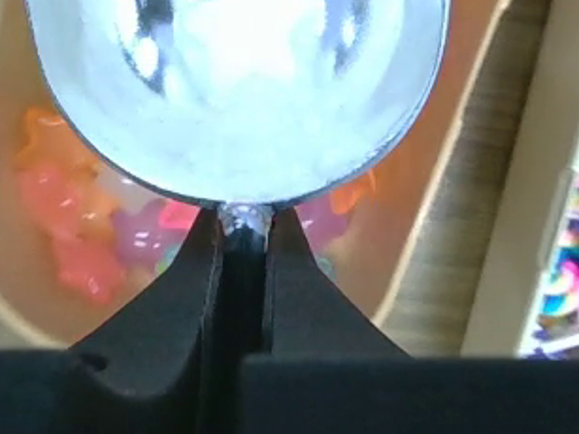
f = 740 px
Which of the surface at (489, 136) and the surface at (427, 48) is at the front, depth-wise?
Answer: Of the surface at (427, 48) and the surface at (489, 136), the one nearer the lens is the surface at (427, 48).
What's the depth of the surface at (329, 242) in this frame?
Answer: The surface at (329, 242) is at a depth of 20.6 centimetres.
Which one is more distant from the lens: the surface at (364, 148) or the surface at (502, 329)?
Answer: Of the surface at (364, 148) and the surface at (502, 329), the camera is farther from the surface at (502, 329).
What's the straight distance from the surface at (427, 48) over to the surface at (489, 136)?
Answer: Straight-line distance, the surface at (427, 48) to the surface at (489, 136): 11.2 centimetres.
Along the viewing direction, how far away is the surface at (121, 74)?
Answer: From where the picture was taken, the surface at (121, 74) is about 10.0 centimetres away.
